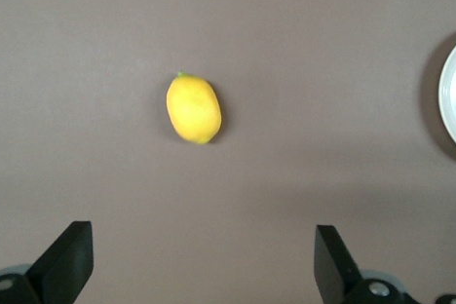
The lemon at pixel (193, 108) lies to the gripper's left.
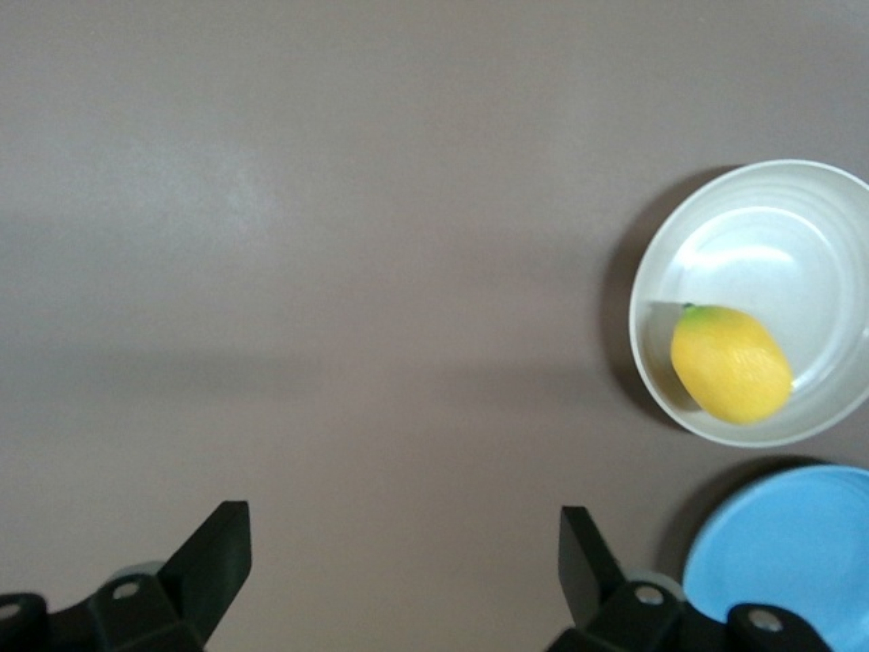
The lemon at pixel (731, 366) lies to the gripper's right.
